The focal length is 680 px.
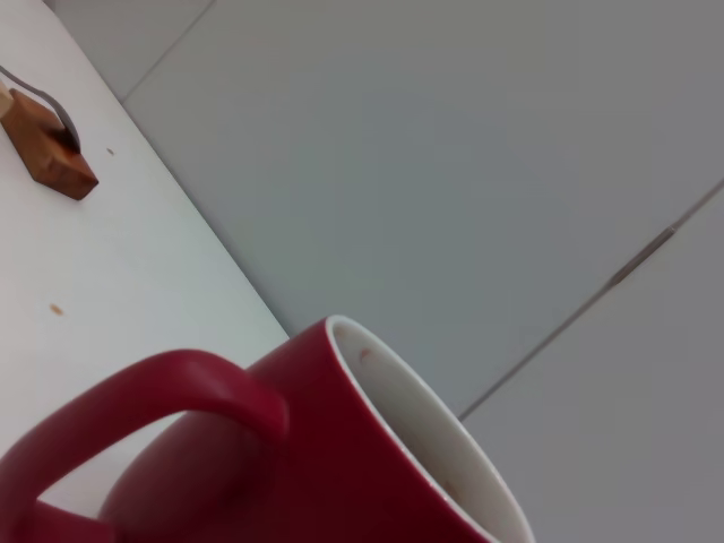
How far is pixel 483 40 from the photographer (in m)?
0.460

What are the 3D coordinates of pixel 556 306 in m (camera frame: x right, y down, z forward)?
(0.110, 0.019, 0.406)

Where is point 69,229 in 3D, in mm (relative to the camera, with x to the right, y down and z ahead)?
(-138, -20, 318)

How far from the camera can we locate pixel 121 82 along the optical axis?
1.998 feet

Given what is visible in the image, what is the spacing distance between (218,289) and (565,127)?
0.780 feet

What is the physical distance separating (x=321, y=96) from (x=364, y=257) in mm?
131

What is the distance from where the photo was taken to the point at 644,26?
1.357ft

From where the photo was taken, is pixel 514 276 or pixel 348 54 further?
pixel 348 54

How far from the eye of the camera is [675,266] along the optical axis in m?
0.383

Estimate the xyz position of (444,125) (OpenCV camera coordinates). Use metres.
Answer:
(0.050, -0.100, 0.462)

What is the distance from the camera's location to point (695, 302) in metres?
0.377

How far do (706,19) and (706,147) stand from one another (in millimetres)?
77

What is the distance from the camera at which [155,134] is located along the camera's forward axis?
1.899ft

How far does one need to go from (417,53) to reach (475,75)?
0.048 meters

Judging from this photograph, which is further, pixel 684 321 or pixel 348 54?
pixel 348 54

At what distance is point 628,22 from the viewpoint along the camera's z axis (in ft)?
1.373

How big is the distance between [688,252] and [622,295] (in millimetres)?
41

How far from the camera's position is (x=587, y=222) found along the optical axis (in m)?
0.407

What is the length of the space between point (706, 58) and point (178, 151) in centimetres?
38.9

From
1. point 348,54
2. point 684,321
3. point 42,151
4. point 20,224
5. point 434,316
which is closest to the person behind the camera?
point 20,224

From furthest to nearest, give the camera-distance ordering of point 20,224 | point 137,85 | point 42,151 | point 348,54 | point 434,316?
1. point 137,85
2. point 348,54
3. point 434,316
4. point 42,151
5. point 20,224

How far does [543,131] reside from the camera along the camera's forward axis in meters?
0.430

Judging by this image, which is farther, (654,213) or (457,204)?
(457,204)
